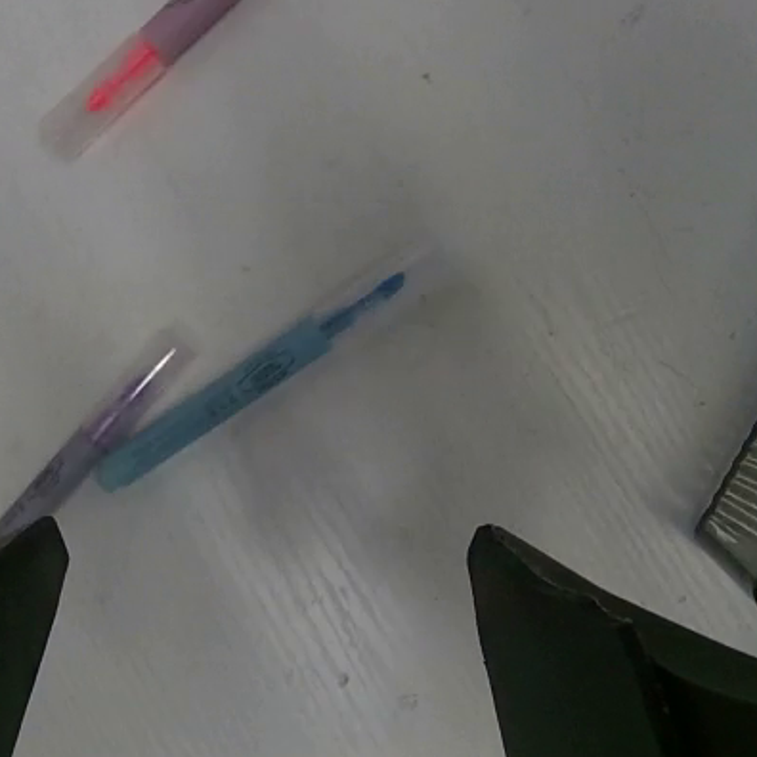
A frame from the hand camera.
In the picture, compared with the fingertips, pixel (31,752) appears lower.
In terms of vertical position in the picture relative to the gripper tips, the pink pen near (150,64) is further up.
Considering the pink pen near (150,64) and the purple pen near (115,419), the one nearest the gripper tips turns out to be the purple pen.
